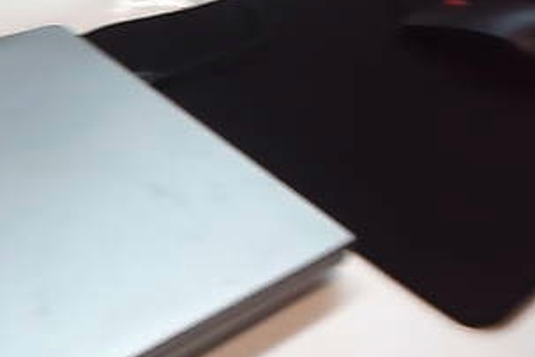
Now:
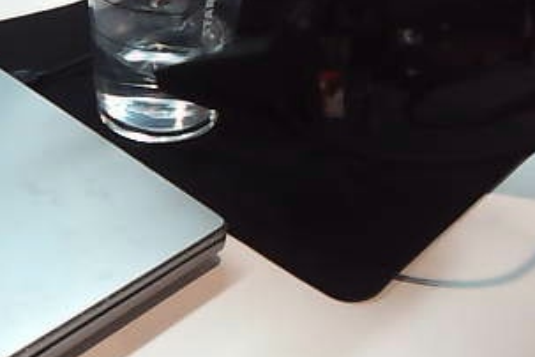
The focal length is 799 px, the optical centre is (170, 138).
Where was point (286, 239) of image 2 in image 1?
[410, 260]
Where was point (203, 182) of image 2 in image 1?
[323, 195]
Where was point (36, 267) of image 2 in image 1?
[160, 268]
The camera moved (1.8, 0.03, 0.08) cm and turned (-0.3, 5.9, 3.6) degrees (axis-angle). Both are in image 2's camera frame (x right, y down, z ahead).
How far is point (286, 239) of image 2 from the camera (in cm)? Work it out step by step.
In image 1: (410, 260)
Lens distortion: small
Corrected for the turn = (410, 260) rotated by (0.3, -5.9, -3.6) degrees = (329, 240)
Disparity in x = 329 - 286 = 43 px
Pixels from centre = 329 - 170 = 159 px
Depth = (focal length · move right - pixels from centre · move ahead) / disparity = (799 · 1.8 - 159 · 0.08) / 43 = (1438.2 - 12.72) / 43 = 1425.48 / 43 = 33.2 cm
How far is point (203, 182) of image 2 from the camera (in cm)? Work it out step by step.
In image 1: (323, 195)
Lens distortion: small
Corrected for the turn = (323, 195) rotated by (0.3, -5.9, -3.6) degrees = (242, 183)
Disparity in x = 242 - 203 = 39 px
Pixels from centre = 242 - 170 = 72 px
Depth = (focal length · move right - pixels from centre · move ahead) / disparity = (799 · 1.8 - 72 · 0.08) / 39 = (1438.2 - 5.76) / 39 = 1432.44 / 39 = 36.7 cm
